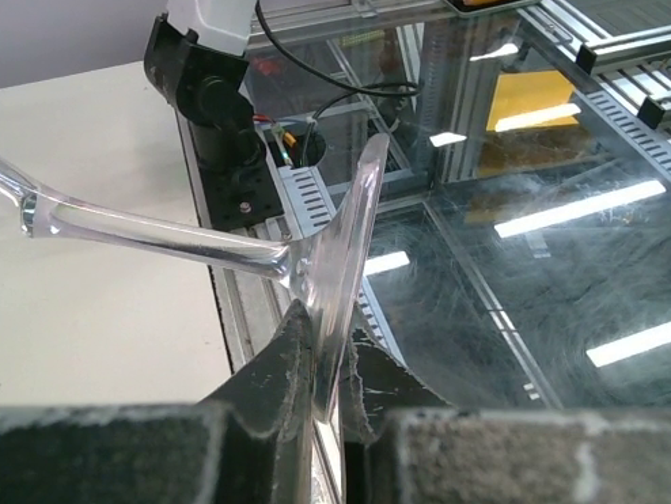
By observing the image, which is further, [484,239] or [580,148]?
[580,148]

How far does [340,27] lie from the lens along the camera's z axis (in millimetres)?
746

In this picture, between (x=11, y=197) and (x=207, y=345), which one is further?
(x=207, y=345)

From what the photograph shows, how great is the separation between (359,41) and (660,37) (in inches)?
15.36

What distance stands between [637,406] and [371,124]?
38.4 cm

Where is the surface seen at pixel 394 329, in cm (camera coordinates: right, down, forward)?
(4.8, 6.3, 43.3)

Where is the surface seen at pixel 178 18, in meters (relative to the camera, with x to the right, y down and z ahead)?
(-0.131, -0.195, 0.436)

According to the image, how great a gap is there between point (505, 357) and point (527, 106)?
343mm

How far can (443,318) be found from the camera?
1.436 feet

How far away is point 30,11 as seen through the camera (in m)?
0.68

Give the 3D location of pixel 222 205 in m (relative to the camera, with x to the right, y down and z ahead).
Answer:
(-0.111, -0.045, 0.516)

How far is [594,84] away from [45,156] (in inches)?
25.84

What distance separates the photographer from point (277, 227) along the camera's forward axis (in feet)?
1.66

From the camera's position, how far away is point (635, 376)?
40.2 centimetres

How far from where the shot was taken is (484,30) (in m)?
0.73

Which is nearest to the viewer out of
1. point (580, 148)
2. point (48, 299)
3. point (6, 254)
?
point (48, 299)

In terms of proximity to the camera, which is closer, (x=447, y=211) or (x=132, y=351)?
(x=132, y=351)

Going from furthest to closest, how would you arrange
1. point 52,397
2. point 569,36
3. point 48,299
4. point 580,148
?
point 569,36, point 580,148, point 48,299, point 52,397

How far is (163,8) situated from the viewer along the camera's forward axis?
0.73 metres

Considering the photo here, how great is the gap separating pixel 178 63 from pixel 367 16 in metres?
0.42

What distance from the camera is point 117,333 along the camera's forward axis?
440mm

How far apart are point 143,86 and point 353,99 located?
27.2 cm

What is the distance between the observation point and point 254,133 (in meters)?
0.53
